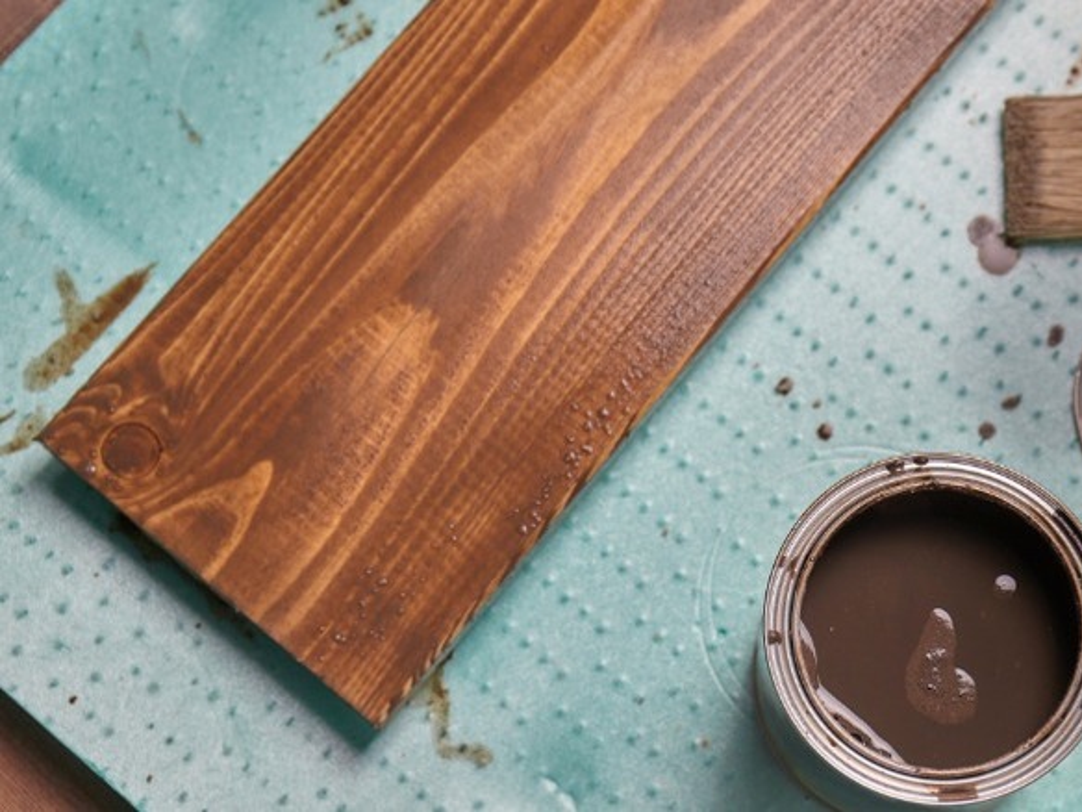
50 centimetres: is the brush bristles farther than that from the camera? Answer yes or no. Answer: Yes
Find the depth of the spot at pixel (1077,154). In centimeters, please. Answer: Approximately 77.6 centimetres
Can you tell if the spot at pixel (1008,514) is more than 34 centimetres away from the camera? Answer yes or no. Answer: Yes
